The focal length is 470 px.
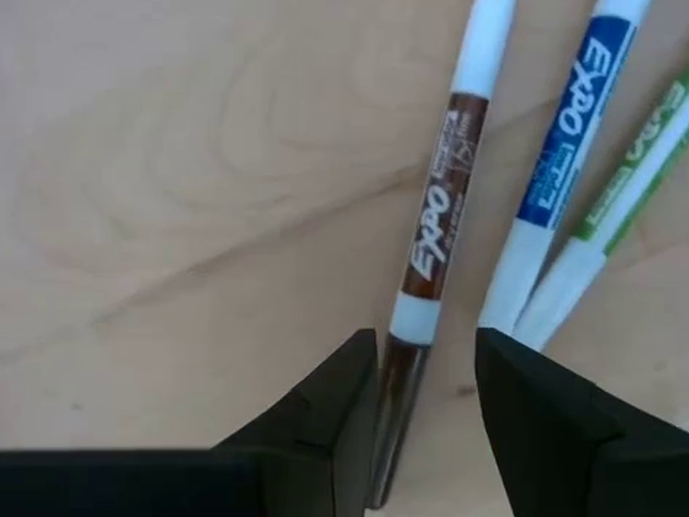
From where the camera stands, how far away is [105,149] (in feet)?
0.345

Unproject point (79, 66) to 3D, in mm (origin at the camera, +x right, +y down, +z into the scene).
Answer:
(-56, -40, 103)

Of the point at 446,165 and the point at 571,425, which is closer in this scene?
the point at 571,425

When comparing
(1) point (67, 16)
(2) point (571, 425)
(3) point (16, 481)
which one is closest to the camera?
(3) point (16, 481)

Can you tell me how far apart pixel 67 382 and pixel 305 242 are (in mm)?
65

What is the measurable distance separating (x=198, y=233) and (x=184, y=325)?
0.022 meters

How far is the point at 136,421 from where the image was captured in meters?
0.114

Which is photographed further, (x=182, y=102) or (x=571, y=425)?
(x=182, y=102)

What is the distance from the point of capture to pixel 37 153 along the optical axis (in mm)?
106

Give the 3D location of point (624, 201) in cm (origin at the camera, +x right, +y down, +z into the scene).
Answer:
(6.3, -1.3, 10.2)

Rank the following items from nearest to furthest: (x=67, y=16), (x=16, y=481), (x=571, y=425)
(x=16, y=481), (x=571, y=425), (x=67, y=16)

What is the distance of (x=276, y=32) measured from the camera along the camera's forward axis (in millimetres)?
100

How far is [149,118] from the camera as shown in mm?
104

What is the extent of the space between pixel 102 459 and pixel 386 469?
8.9 centimetres

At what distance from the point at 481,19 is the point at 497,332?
0.067 metres

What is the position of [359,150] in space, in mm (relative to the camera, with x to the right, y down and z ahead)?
(3, -24, 104)

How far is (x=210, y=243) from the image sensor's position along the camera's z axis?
4.23 inches

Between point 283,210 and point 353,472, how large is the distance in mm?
57

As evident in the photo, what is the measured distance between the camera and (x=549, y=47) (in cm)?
10.0

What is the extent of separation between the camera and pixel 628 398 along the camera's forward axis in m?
0.112

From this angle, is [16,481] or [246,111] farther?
[246,111]

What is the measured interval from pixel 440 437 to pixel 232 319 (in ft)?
0.189

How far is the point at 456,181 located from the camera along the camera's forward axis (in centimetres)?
10.4
